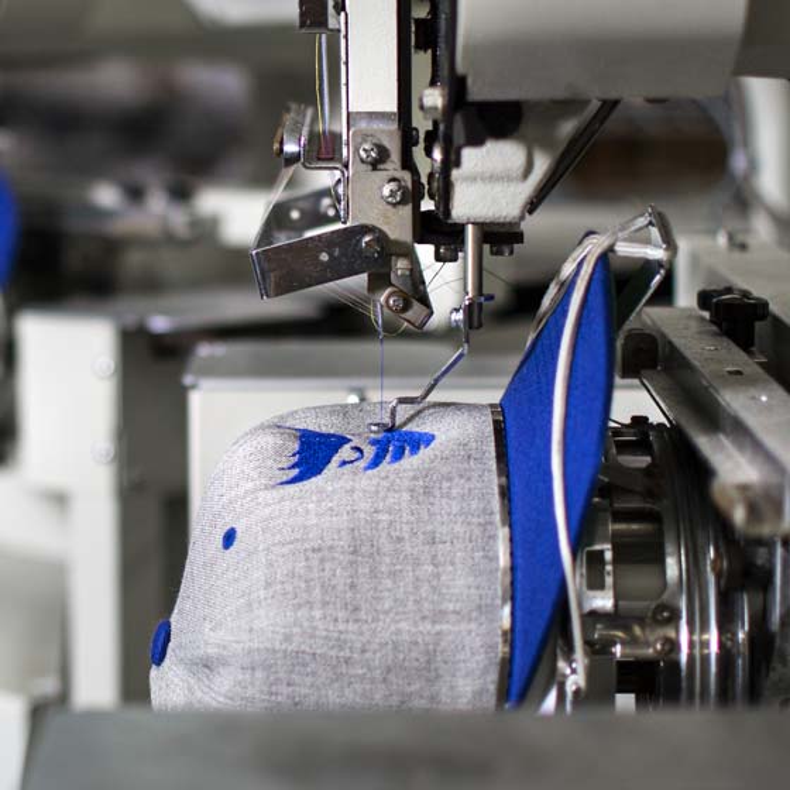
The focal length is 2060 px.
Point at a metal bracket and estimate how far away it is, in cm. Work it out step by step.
Pixel: (319, 260)
Opposite edges: (256, 274), (388, 241)
Size in pixels = sqrt((388 - 256)^2 + (274 - 241)^2) = 136 px
Real size: about 4.8 cm
Depth = focal length * real size / size in pixels = 2060 * 4.8 / 136 = 72.7 cm
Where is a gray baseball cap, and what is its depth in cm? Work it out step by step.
Pixel: (346, 567)
Opposite edges: (151, 675), (501, 480)
Size in pixels = sqrt((501 - 151)^2 + (675 - 480)^2) = 401 px
Real size: about 12.5 cm
Depth = focal length * real size / size in pixels = 2060 * 12.5 / 401 = 64.2 cm
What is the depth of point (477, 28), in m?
0.641
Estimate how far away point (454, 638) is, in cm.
62.9
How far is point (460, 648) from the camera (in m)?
0.629
